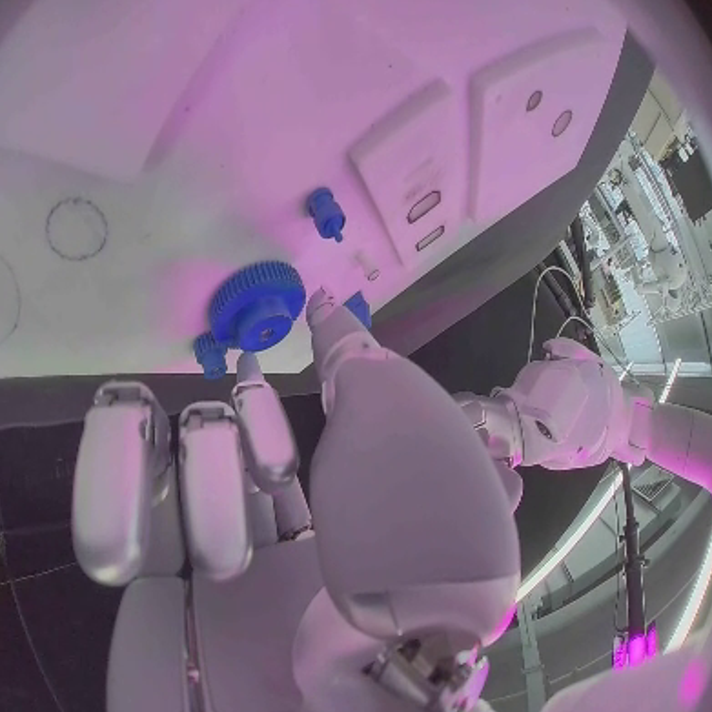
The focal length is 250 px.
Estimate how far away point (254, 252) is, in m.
0.116
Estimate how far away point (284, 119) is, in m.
0.064
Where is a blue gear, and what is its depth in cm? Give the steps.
Location: (259, 303)
Edge pixels: (220, 344), (293, 270)
Apparent size = √((293 - 220)² + (344 - 270)²) = 104 px
Real size ≈ 5.7 cm
Depth = focal length · real size / apparent size = 250 · 5.7 / 104 = 13.7 cm
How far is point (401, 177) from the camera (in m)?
0.101
